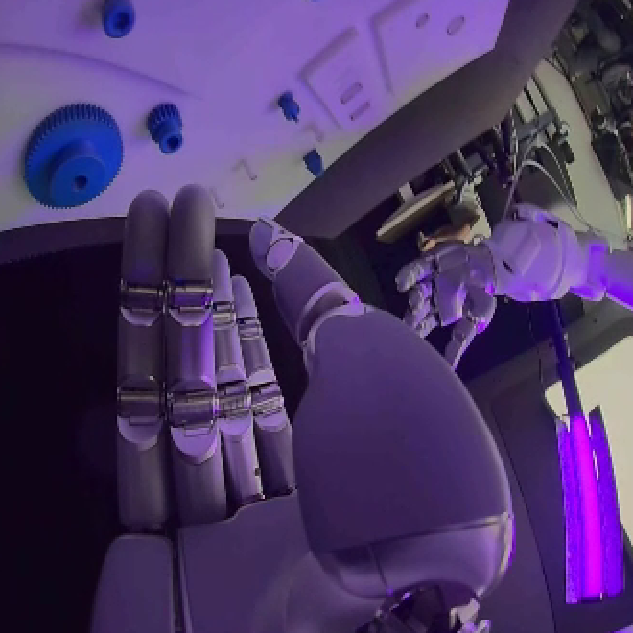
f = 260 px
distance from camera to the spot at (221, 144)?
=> About 19 cm
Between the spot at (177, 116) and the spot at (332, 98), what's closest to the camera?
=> The spot at (177, 116)
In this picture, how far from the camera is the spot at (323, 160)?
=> About 32 cm
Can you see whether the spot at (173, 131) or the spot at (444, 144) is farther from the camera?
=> The spot at (444, 144)
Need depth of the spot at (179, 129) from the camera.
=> About 13 cm
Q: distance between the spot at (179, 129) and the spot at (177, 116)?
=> About 1 cm
